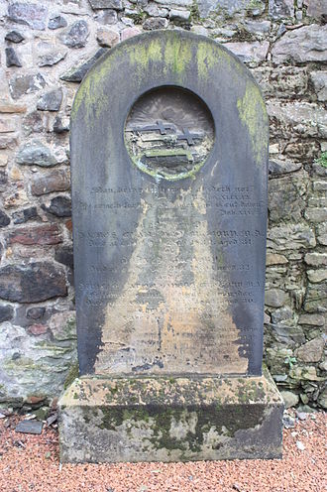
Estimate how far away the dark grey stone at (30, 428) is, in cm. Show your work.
Endpoints: (15, 426), (42, 428)
Actual span ≈ 18.1 cm
Apparent span = √((42 - 15)² + (428 - 426)²) = 27 px
Focal length ≈ 400 px
Depth = focal length · actual span / apparent span = 400 · 18.1 / 27 = 268.1 cm
